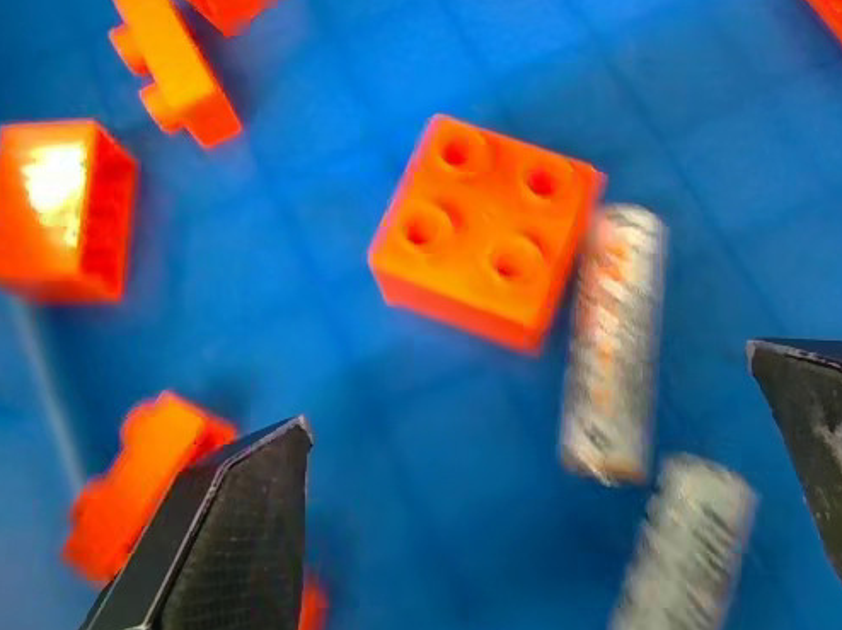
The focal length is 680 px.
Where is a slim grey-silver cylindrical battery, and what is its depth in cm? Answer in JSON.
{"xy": [611, 387], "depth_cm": 11.4}
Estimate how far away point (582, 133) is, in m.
0.144
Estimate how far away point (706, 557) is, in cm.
10.8
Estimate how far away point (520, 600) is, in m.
0.119
